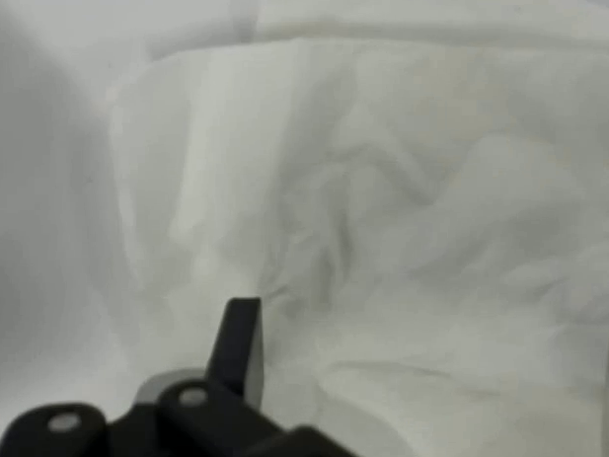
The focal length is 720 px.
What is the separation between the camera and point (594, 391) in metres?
0.17

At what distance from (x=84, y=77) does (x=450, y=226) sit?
96 mm

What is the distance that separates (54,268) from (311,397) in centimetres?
7.2

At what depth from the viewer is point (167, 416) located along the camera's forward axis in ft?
0.37

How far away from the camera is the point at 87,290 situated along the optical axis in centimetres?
18.4

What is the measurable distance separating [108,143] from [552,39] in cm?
10.8

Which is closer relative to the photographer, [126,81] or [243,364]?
[243,364]

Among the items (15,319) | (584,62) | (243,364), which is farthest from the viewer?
(15,319)

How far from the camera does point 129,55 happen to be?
0.579ft

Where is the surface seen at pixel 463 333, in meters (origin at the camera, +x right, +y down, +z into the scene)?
(0.038, 0.025, 0.172)

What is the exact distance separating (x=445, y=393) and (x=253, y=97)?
8.4 centimetres

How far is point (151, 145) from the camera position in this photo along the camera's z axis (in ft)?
0.57

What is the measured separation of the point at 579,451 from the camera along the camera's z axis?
17.1cm

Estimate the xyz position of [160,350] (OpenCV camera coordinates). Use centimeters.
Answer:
(-3.6, 3.0, 18.2)

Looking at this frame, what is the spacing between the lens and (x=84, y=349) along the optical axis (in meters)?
0.19

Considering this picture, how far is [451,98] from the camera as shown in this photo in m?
0.17

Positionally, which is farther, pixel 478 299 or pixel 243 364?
pixel 478 299

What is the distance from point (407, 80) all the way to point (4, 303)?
0.378ft

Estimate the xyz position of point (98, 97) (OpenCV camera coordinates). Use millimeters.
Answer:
(-50, -32, 178)

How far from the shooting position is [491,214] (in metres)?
0.17

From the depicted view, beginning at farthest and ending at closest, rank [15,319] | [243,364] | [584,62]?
[15,319] → [584,62] → [243,364]

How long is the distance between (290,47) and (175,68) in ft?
0.09

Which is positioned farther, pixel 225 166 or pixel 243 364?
pixel 225 166
